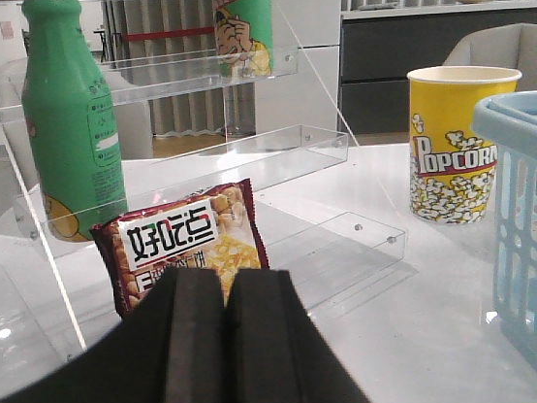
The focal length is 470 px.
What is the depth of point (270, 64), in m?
0.53
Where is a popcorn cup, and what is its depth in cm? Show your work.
Position in the image: (455, 142)
Edges: (464, 66), (464, 222)
Size in pixels = 222 - 66 = 156 px
Physical size: about 19.5 cm
Distance from the camera = focal length * physical size / size in pixels = 470 * 19.5 / 156 = 58.8 cm
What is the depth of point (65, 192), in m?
0.36
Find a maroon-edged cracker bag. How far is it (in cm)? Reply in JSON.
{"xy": [183, 240], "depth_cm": 37.0}
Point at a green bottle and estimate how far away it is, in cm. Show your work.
Position in the image: (72, 119)
Edges: (25, 117), (111, 99)
Size in pixels = sqrt((111 - 25)^2 + (117 - 99)^2) = 88 px
Physical size: about 6.4 cm
Distance from the camera = focal length * physical size / size in pixels = 470 * 6.4 / 88 = 34.2 cm
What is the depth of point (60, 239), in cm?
37.8
